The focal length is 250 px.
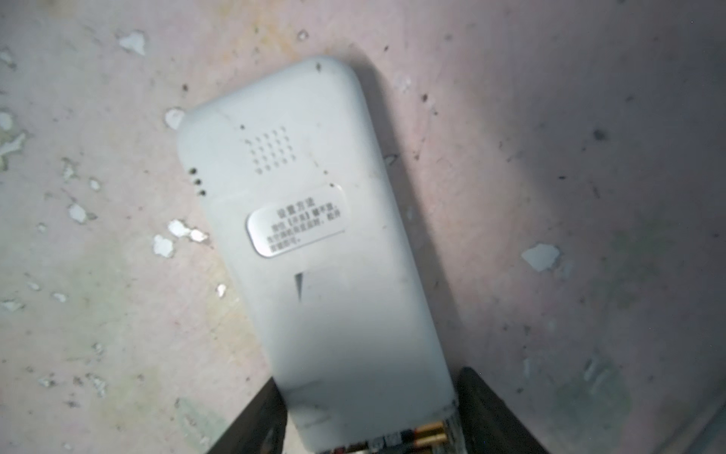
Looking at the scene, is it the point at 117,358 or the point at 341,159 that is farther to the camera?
the point at 117,358

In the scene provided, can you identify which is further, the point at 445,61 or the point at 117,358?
the point at 117,358

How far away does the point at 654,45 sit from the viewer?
7.7cm

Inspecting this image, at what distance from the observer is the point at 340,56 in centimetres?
7.9

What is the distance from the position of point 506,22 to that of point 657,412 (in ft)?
0.467

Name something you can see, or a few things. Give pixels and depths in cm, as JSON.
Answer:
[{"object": "remote control", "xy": [314, 235], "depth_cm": 7.0}, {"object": "batteries", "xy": [430, 434], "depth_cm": 8.0}]

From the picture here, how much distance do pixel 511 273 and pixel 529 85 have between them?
5.7cm

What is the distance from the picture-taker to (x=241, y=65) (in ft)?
0.263

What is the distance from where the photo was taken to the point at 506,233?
0.087 meters

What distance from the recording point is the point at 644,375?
9.5cm

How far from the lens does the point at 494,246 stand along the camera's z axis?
88 millimetres

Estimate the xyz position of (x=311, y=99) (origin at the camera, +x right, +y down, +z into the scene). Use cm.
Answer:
(-1.5, -3.3, 6.6)

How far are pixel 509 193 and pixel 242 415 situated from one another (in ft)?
0.341

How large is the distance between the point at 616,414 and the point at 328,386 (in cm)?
11.2

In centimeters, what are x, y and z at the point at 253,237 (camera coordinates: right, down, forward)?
(-3.2, 0.0, 7.0)

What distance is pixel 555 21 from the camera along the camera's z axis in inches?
3.00

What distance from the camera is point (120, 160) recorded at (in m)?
0.086
